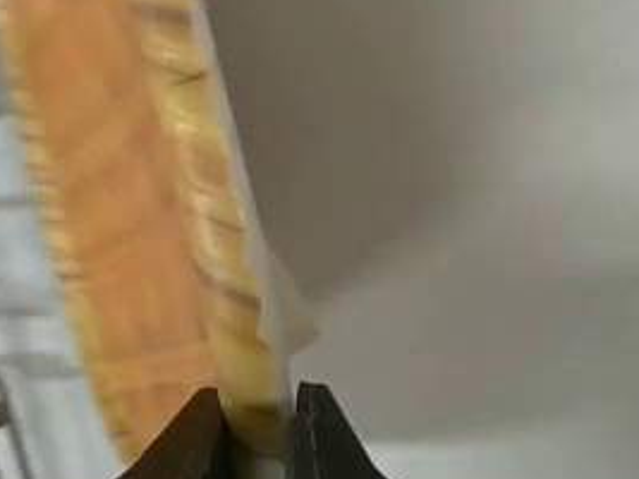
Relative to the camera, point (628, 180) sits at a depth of nineteen centimetres.
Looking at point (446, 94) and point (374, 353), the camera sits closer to point (446, 94).
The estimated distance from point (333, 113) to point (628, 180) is seven centimetres.
